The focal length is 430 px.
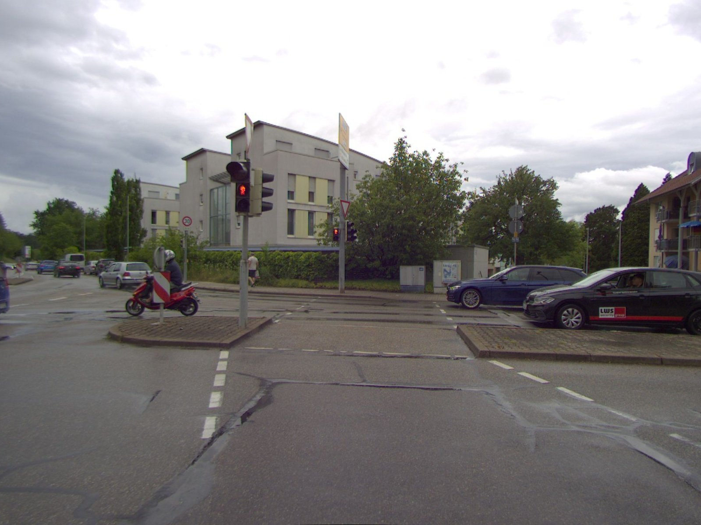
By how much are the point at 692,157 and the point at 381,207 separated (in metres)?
36.0

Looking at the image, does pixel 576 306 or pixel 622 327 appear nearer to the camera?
pixel 622 327

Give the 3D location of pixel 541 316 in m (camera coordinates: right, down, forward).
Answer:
(4.72, 1.29, 10.62)

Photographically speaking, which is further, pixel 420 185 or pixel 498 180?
pixel 498 180

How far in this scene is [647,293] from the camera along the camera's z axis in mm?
9161

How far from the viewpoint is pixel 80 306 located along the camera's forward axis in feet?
34.8

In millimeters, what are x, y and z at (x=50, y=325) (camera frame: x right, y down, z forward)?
(-5206, 1055, 7471)

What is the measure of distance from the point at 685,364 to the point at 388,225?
14586 millimetres

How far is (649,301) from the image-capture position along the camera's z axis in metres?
9.23

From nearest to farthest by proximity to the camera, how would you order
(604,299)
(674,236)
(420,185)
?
(604,299)
(420,185)
(674,236)

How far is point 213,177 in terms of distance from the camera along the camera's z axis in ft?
152

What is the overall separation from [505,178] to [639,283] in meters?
34.8

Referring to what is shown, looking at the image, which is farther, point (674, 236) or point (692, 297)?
point (674, 236)

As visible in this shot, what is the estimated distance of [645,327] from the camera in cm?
860

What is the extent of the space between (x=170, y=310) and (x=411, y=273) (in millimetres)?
12266

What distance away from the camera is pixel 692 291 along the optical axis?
906 centimetres

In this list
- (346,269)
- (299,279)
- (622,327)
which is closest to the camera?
(622,327)

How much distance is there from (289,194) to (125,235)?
25.0 m

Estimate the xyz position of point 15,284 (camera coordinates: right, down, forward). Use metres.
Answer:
(-7.37, 0.47, 9.50)

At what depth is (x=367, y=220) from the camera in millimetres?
20266

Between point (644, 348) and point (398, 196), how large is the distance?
43.3ft

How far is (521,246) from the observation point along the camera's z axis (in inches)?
1532

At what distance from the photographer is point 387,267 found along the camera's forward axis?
21412 millimetres
